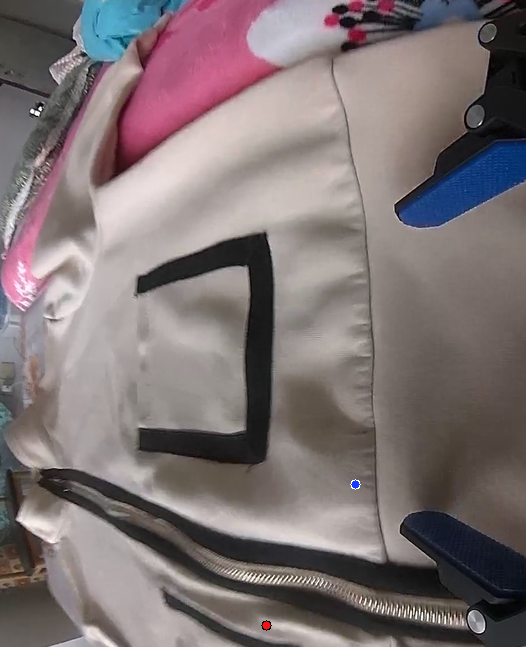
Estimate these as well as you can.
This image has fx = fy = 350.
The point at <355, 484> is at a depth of 115 millimetres.
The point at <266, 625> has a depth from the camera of 140 millimetres.
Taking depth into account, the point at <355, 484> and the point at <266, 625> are 115 millimetres apart.
